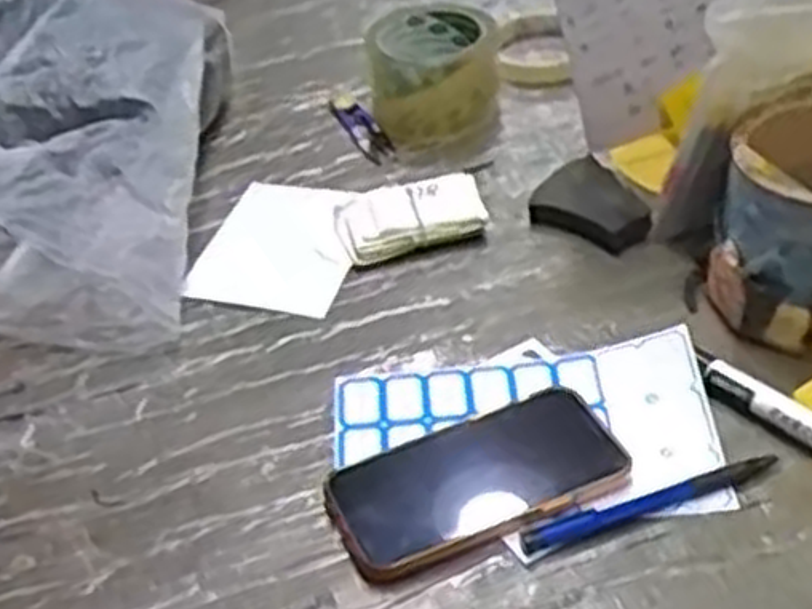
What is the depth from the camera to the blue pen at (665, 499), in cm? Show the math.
Edges: (520, 544), (771, 467)
True size across the line of sight ≈ 13.0 cm
Size in pixels = √((771 - 520)² + (544 - 467)²) = 263 px
Focal length ≈ 1130 px
Distance from the camera = focal length · true size / size in pixels = 1130 · 13.0 / 263 = 55.9 cm
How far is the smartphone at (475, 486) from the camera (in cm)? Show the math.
Edges: (338, 534), (607, 428)
True size across the line of sight ≈ 14.9 cm
Size in pixels = √((607 - 338)² + (534 - 428)²) = 289 px
Distance from the camera = focal length · true size / size in pixels = 1130 · 14.9 / 289 = 58.3 cm
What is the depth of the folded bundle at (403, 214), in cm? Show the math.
Edges: (338, 236), (481, 196)
True size across the line of sight ≈ 9.9 cm
Size in pixels = √((481 - 338)² + (236 - 196)²) = 148 px
Distance from the camera = focal length · true size / size in pixels = 1130 · 9.9 / 148 = 75.6 cm
